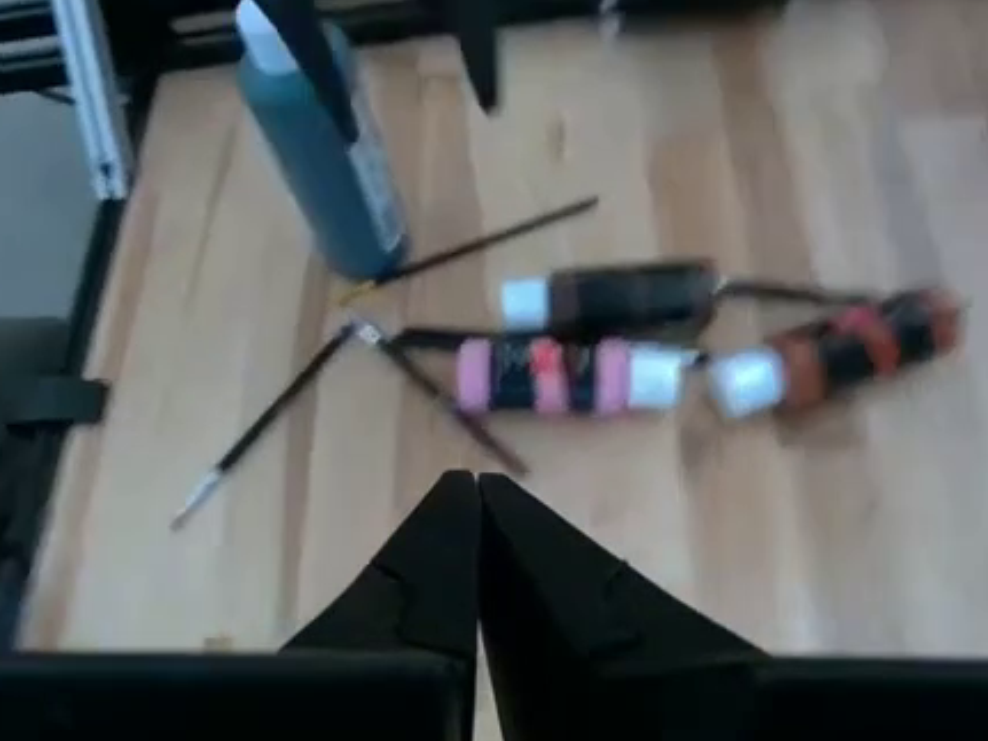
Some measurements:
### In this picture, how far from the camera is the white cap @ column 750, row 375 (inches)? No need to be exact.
~13 in.

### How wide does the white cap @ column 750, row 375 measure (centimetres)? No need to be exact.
~3 cm.

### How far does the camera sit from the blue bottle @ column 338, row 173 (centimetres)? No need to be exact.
~34 cm.

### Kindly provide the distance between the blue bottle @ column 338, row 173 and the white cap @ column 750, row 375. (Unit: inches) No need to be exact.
~8 in.

